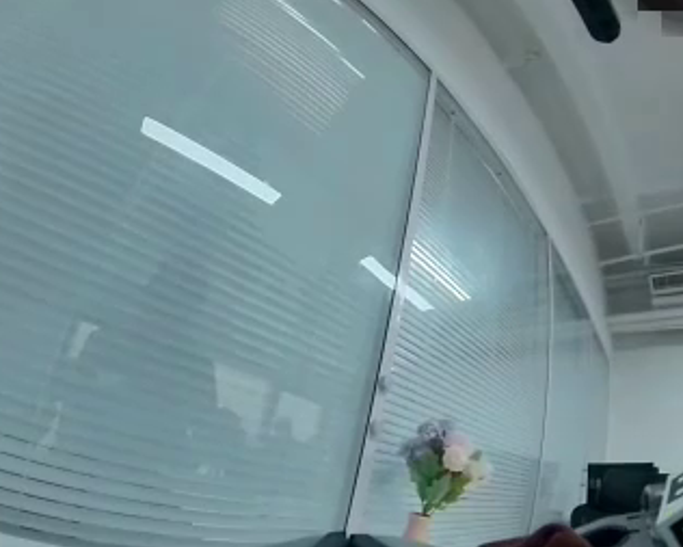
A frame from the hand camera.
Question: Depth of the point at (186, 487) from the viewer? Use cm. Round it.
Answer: 38 cm.

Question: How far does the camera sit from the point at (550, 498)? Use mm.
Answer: Depth: 1215 mm.

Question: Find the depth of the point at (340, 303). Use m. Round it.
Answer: Roughly 0.65 m.

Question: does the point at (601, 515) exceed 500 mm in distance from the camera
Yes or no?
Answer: yes

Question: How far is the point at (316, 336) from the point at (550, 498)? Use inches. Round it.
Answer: I'd say 64 in.

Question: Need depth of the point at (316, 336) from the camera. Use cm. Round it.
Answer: Approximately 60 cm.

